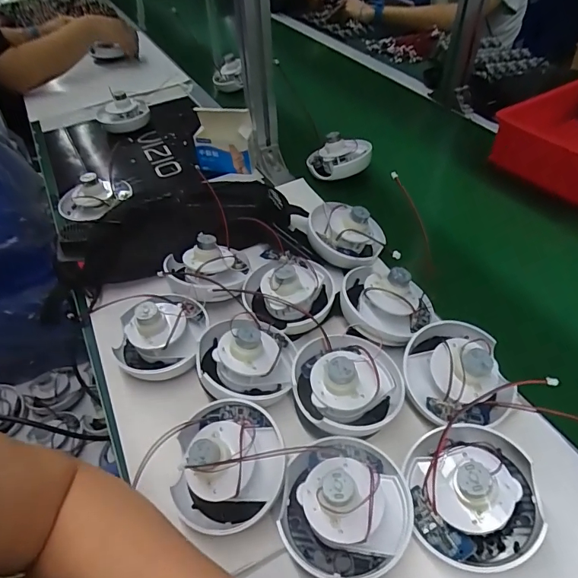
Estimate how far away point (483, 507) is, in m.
0.32
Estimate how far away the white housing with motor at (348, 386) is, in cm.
42.1
